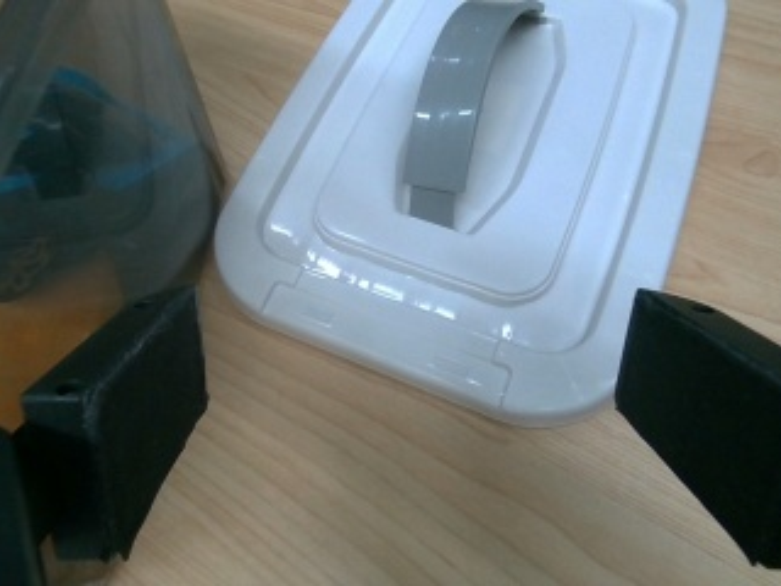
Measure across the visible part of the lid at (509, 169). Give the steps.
Real size ≈ 17.1 cm
Endpoints: (300, 83), (675, 237)
Size in the image = √((675 - 300)² + (237 - 83)²) = 405 px
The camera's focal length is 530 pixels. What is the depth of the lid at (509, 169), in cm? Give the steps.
Distance from the camera = focal length × real size / size in the image = 530 × 17.1 / 405 = 22.4 cm
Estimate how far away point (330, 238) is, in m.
0.211
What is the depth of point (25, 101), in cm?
10.3
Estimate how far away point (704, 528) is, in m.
0.164
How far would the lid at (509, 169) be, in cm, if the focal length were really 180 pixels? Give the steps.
Distance from the camera = focal length × real size / size in the image = 180 × 17.1 / 405 = 7.6 cm
